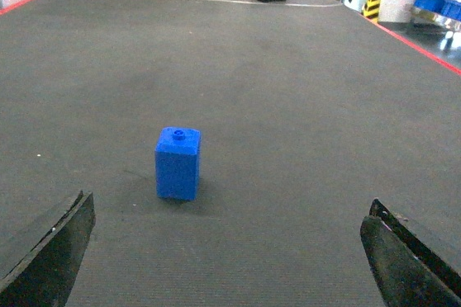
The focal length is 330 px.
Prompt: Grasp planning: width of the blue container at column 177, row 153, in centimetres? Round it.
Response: Approx. 5 cm

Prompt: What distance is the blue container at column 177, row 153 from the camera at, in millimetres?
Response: Approx. 350 mm

